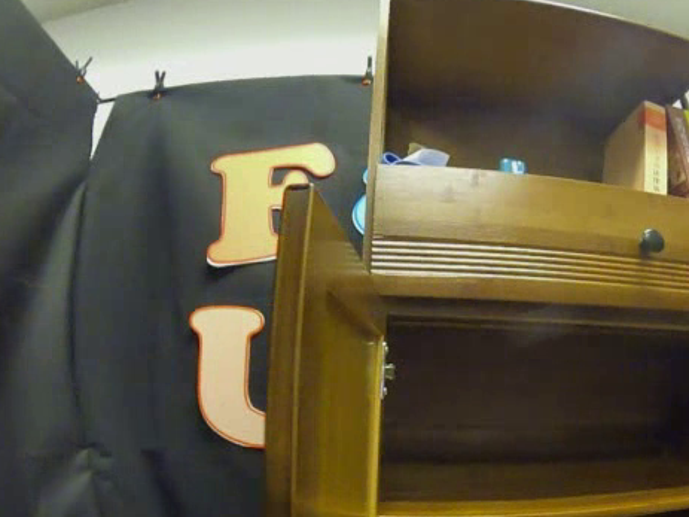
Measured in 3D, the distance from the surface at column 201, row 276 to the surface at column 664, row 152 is 91.2 cm.
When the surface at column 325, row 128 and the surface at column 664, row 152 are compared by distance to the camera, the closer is the surface at column 664, row 152.
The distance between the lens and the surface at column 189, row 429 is 89.5 cm.
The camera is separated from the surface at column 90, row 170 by 101.5 cm.
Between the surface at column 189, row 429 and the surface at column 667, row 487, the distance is 87.5 cm.
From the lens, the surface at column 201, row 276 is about 97.3 cm away.
